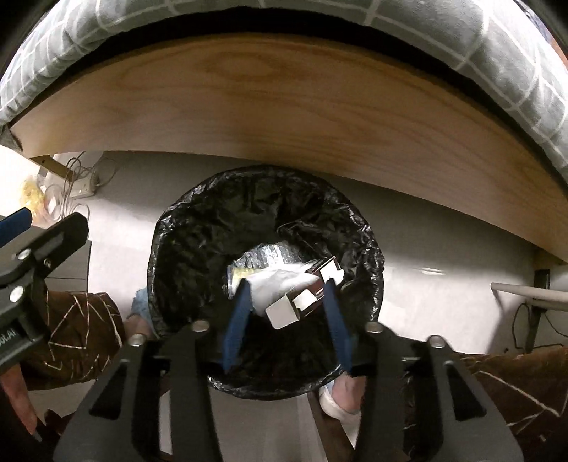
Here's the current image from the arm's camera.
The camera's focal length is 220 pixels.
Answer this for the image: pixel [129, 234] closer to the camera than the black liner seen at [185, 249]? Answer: No.
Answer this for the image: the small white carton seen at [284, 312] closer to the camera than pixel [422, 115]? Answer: No.
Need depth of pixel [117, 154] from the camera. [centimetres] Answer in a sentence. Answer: Pixel [117, 154] lies at roughly 52.8 cm from the camera.
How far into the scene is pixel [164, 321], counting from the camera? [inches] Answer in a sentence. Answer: Pixel [164, 321] has a depth from the camera of 8.5 in.
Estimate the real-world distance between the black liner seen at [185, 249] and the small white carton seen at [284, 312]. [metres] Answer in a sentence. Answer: Taking depth into account, the black liner seen at [185, 249] and the small white carton seen at [284, 312] are 0.159 m apart.
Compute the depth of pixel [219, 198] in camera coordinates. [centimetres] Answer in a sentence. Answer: In this image, the depth of pixel [219, 198] is roughly 27.1 cm.
